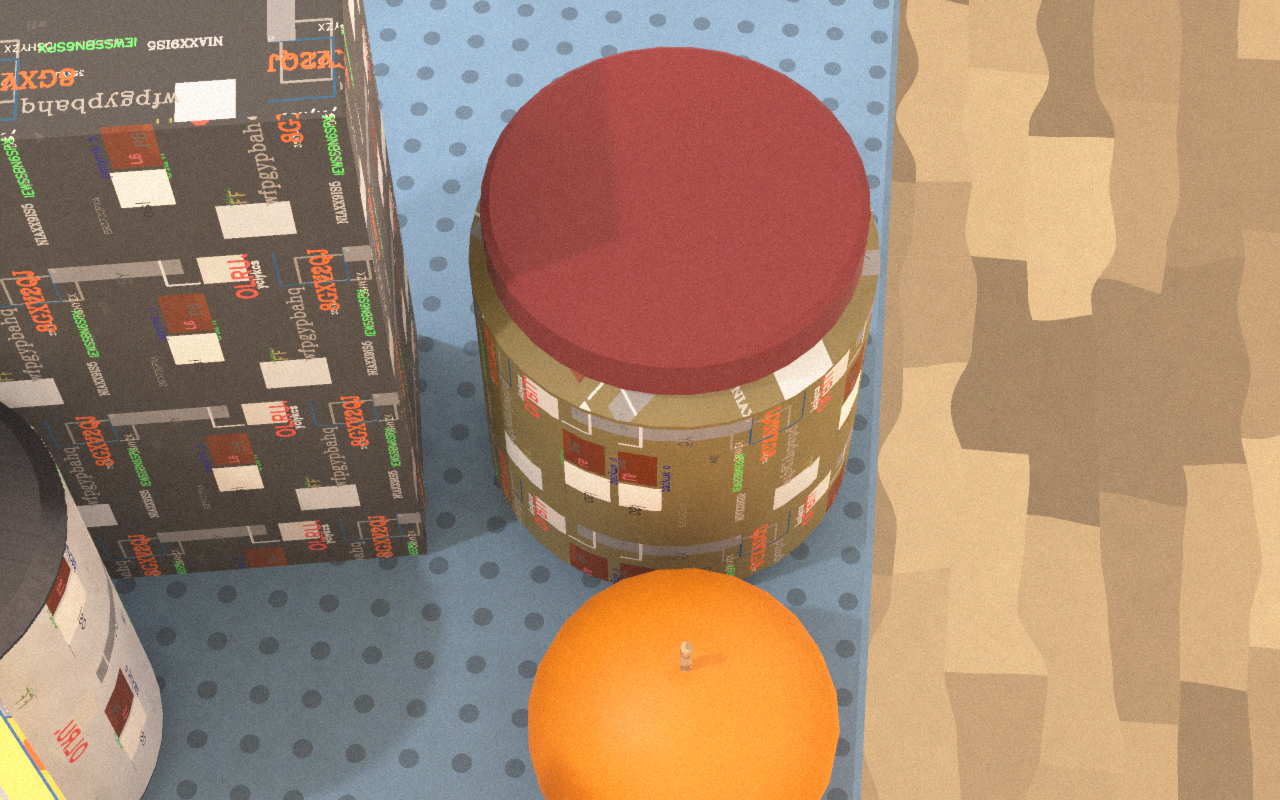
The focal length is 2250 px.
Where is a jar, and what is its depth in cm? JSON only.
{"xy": [672, 311], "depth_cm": 45.9}
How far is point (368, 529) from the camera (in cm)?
53.4
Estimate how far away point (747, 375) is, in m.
0.46
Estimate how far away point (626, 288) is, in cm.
46.1
